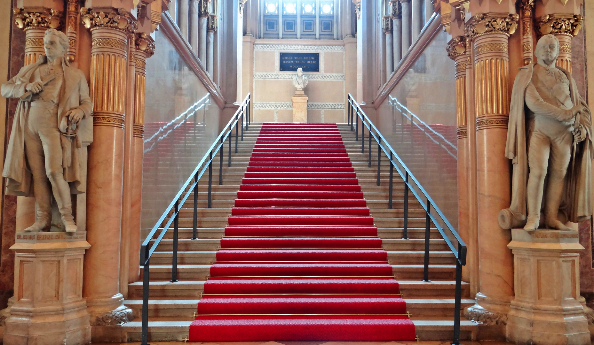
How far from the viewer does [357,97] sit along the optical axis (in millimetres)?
13945

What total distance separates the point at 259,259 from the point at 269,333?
1405mm

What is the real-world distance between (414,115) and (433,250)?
280 centimetres

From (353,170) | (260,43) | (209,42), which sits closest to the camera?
(353,170)

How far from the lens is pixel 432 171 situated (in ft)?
23.2

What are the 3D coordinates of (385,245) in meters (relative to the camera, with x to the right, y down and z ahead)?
(1.17, 0.97, 6.06)

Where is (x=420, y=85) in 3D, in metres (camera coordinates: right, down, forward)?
(2.08, -1.47, 7.71)

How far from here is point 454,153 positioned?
5.87m

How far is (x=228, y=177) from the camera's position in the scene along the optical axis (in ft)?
26.9

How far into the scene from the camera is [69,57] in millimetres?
4785

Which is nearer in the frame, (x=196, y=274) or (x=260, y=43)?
(x=196, y=274)

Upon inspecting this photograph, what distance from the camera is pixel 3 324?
15.4 feet

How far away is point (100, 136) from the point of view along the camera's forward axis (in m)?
4.70

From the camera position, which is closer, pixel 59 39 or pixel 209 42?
pixel 59 39

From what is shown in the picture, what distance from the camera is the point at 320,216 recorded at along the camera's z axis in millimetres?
6680

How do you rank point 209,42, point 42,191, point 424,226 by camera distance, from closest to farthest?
point 42,191, point 424,226, point 209,42

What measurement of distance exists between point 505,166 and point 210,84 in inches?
285

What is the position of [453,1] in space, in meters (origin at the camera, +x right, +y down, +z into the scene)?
(1.77, -1.95, 5.19)

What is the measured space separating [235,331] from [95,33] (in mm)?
3375

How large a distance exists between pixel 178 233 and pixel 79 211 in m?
1.89

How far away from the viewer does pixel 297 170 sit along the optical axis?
8.58 meters

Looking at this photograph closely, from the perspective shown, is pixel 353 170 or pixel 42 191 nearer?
pixel 42 191

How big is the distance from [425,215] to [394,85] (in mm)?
4003
